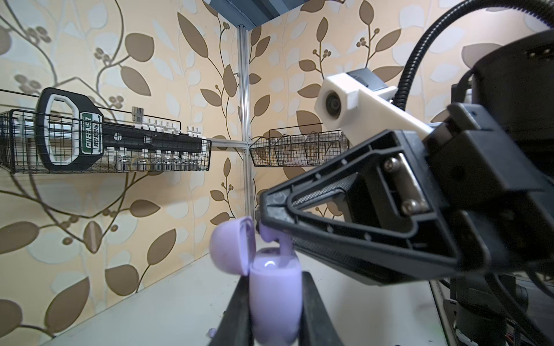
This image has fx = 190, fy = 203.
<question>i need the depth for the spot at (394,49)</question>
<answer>65.0 cm.</answer>
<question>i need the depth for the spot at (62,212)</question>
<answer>44.0 cm.</answer>
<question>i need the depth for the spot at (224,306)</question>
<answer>47.2 cm.</answer>
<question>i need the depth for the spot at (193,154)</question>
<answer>54.7 cm.</answer>
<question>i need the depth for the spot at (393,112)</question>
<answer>12.8 cm.</answer>
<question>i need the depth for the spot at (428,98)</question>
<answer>61.4 cm.</answer>
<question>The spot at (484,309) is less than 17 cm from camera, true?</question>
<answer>No.</answer>
